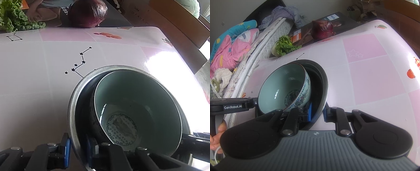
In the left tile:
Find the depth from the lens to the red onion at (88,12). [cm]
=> About 37.5 centimeters.
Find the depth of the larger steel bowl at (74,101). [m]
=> About 0.148 meters.
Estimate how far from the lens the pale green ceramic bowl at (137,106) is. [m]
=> About 0.209 meters.
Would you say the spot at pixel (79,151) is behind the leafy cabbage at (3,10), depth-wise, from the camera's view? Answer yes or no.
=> No.
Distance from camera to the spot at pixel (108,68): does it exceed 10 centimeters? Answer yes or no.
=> Yes.
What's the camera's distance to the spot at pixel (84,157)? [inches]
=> About 4.7 inches.
